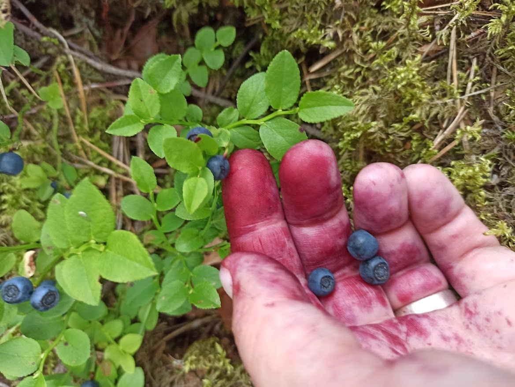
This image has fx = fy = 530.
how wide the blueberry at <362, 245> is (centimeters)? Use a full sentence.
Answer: The real-world width of the blueberry at <362, 245> is close to 1.0 cm.
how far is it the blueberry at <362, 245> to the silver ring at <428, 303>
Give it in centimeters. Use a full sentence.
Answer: Going straight from the blueberry at <362, 245> to the silver ring at <428, 303> covers 3.4 cm.
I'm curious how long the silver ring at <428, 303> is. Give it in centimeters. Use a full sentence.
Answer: Measured end to end, the silver ring at <428, 303> is approximately 2.3 cm.
